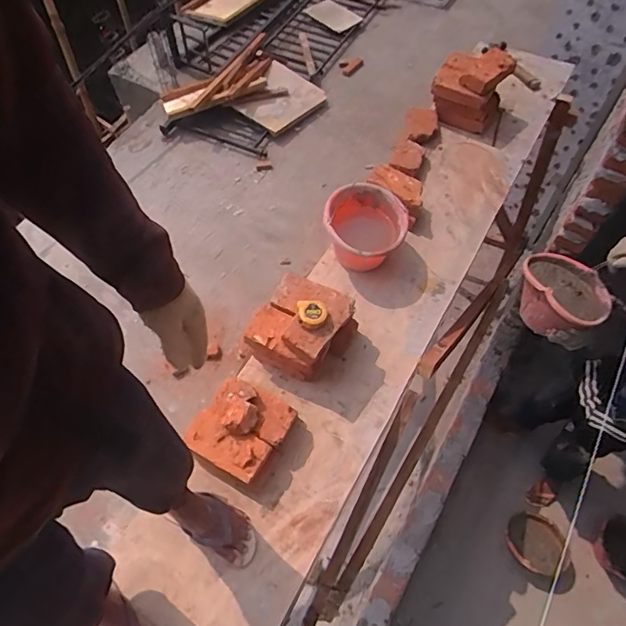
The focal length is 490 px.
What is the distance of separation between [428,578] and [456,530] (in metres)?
0.24

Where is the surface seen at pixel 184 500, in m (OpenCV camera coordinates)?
(-0.282, 0.413, 1.068)

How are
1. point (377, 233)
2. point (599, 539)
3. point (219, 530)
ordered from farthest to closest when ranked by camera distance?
1. point (599, 539)
2. point (377, 233)
3. point (219, 530)

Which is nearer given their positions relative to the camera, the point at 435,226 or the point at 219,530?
the point at 219,530

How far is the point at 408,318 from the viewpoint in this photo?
1.36 metres

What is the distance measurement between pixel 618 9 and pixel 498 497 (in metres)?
2.12

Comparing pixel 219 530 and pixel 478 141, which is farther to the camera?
pixel 478 141

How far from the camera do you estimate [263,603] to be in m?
1.03

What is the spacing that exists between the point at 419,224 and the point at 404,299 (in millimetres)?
240

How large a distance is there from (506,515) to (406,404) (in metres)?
1.26

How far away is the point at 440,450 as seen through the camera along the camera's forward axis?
2150mm

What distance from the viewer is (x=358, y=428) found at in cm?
122.8

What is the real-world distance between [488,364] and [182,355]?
83.73 inches

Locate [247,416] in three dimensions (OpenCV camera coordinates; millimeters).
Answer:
(-150, 236, 1111)

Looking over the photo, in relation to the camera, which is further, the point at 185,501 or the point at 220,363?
the point at 220,363

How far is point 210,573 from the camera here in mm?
1066

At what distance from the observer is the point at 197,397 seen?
260.0cm

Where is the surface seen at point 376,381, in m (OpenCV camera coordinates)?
(0.167, 0.179, 1.274)

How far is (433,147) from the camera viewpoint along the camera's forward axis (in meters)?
1.70

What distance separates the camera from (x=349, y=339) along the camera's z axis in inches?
50.82

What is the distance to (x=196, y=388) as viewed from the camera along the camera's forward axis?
2628mm

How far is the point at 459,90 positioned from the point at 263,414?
1.31m

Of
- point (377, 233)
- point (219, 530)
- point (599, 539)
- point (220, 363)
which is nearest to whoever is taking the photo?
point (219, 530)
